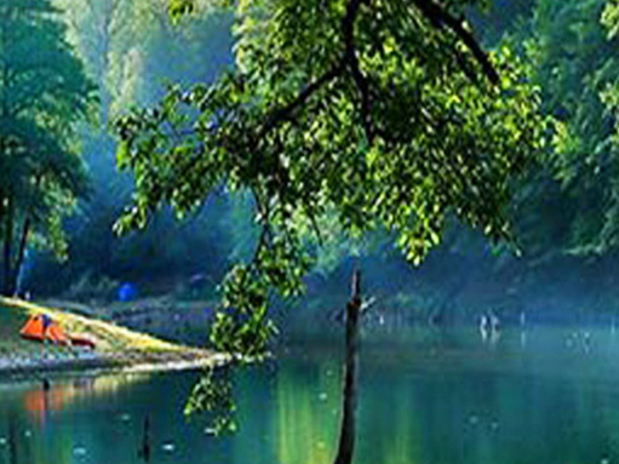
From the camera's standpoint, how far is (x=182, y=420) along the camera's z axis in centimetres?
3480

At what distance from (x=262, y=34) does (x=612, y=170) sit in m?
52.9

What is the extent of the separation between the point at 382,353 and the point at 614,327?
1246 centimetres

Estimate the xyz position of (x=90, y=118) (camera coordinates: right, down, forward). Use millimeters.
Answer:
(-8708, -4550, 60531)

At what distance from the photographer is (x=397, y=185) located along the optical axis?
10134 mm

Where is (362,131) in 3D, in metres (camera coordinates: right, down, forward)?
(0.35, -0.67, 9.95)

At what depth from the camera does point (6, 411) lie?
38.6 meters

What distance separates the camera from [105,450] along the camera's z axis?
99.6 ft

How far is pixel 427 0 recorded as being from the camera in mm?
8760

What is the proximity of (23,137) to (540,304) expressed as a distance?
25.6 metres

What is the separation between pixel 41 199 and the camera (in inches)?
2326

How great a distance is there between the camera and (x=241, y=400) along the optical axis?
3853 cm

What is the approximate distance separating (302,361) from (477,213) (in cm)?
4148

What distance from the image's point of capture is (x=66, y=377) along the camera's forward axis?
48.1 meters

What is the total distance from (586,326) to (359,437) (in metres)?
35.1

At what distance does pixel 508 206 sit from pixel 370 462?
16.6 meters

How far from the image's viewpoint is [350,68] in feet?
31.0

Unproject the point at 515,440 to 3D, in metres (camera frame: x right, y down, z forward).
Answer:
(3.93, 3.97, 28.72)
